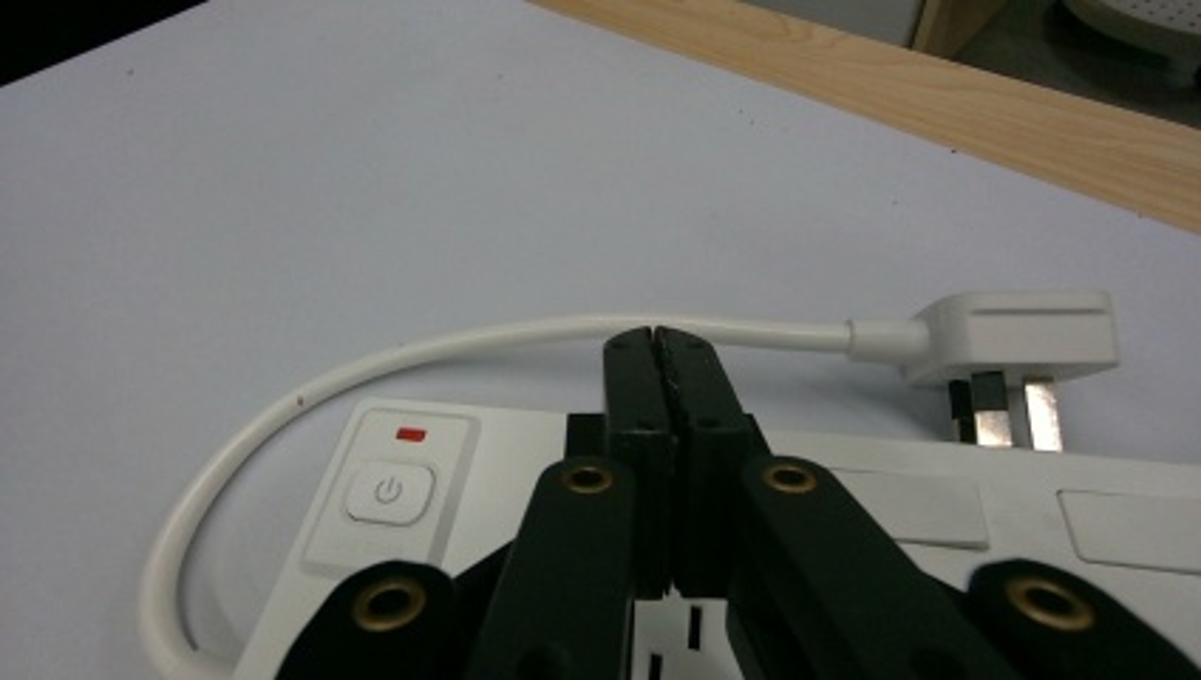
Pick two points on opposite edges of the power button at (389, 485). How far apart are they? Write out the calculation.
True span ≈ 1.3 cm
Edges: (385, 524), (393, 462)
Span in the image = √((393 - 385)² + (524 - 462)²) = 63 px
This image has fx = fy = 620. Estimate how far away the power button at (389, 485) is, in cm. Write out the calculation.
Distance = focal length · true span / span in the image = 620 · 1.3 / 63 = 12.8 cm
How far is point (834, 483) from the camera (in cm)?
7.0
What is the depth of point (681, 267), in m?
0.198
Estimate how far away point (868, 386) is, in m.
0.164
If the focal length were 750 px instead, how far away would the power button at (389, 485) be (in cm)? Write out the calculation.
Distance = focal length · true span / span in the image = 750 · 1.3 / 63 = 15.5 cm
